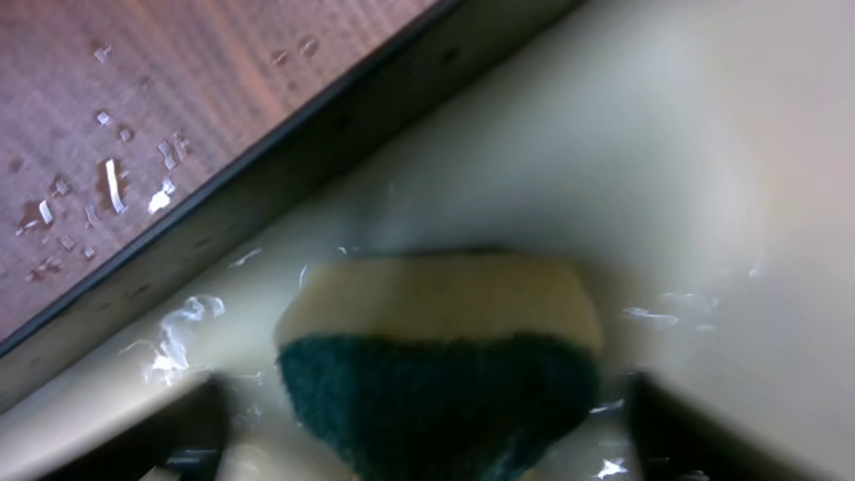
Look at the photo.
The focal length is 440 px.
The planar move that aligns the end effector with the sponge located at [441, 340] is 0 centimetres to the right and 3 centimetres up.
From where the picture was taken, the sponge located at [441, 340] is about 7 centimetres away.
